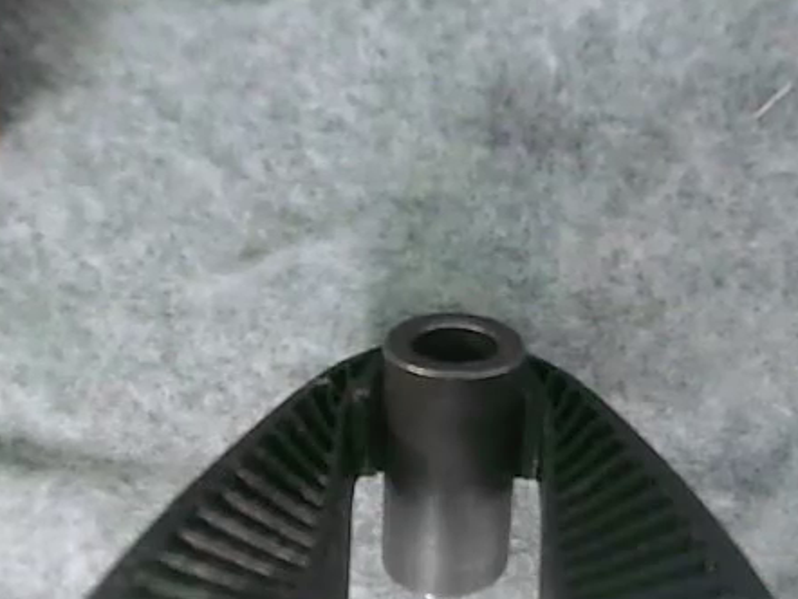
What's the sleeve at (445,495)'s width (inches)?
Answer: 0.8in
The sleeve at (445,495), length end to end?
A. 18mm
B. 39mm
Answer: B.
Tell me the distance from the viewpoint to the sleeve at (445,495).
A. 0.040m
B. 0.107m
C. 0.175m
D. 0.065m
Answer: B.
